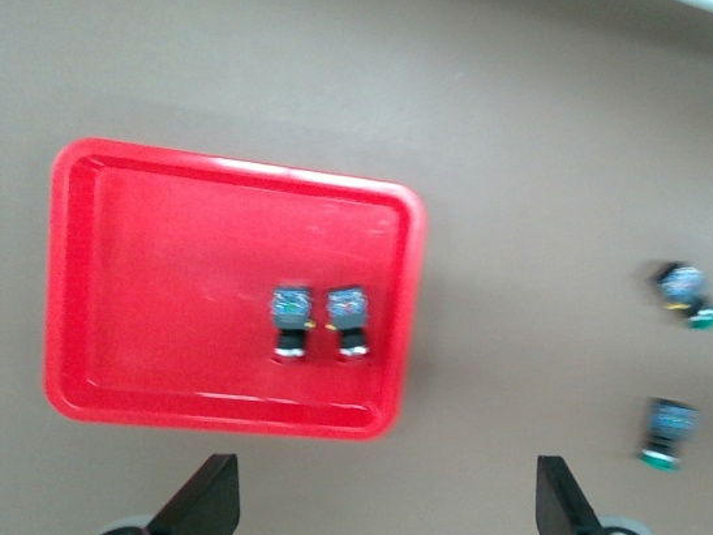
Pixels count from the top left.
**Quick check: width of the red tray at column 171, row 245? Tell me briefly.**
For the red tray at column 171, row 245, the width is 33.4 centimetres.

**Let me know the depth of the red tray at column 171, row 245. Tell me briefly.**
The red tray at column 171, row 245 has a depth from the camera of 48.7 centimetres.

